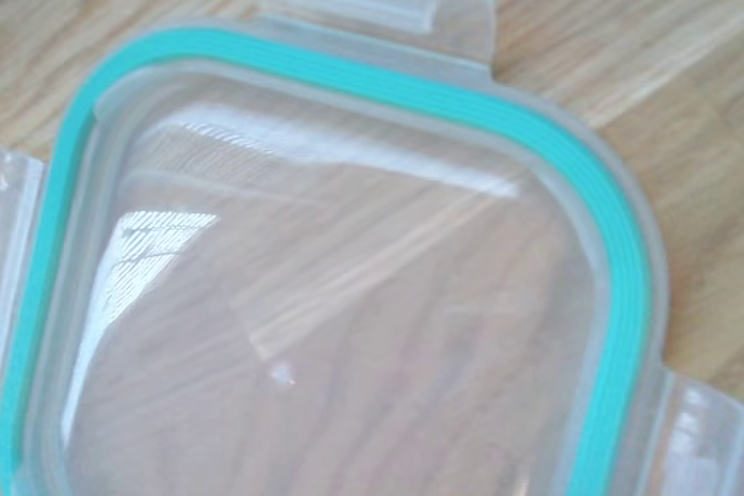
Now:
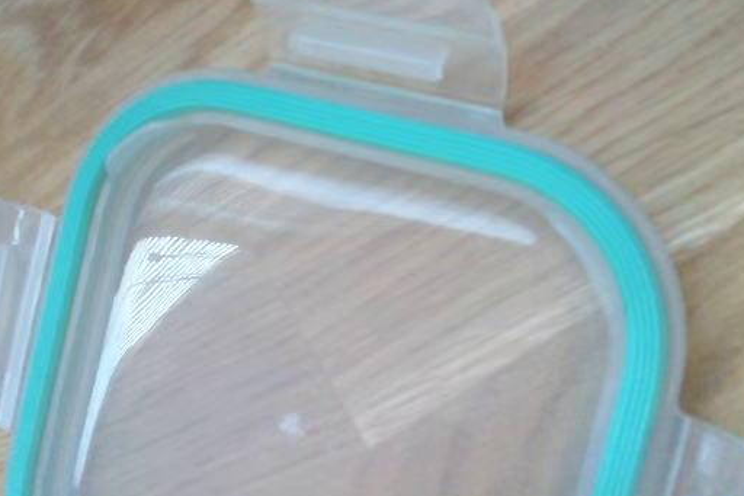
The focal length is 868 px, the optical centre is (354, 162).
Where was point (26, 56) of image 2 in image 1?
out of view
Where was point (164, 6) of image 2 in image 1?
out of view
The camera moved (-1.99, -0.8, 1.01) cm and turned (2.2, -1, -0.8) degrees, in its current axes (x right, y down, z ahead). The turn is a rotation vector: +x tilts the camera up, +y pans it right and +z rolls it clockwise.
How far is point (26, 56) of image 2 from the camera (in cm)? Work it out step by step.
In image 1: out of view, so can't triangulate
Estimated depth ≈ 20.6 cm
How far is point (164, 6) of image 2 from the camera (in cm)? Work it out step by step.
In image 1: out of view, so can't triangulate
Estimated depth ≈ 19.2 cm
